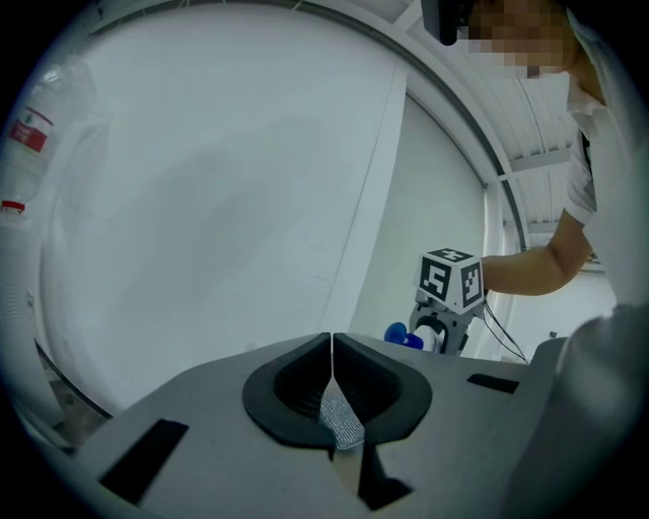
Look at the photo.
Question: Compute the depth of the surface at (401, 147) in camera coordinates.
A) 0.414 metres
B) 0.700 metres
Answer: B) 0.700 metres

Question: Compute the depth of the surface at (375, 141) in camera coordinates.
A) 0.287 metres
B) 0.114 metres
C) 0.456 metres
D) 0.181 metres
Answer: C) 0.456 metres

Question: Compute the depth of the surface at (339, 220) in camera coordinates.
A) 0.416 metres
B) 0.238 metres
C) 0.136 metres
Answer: A) 0.416 metres

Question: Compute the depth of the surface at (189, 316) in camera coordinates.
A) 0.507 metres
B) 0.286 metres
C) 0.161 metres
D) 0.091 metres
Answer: B) 0.286 metres

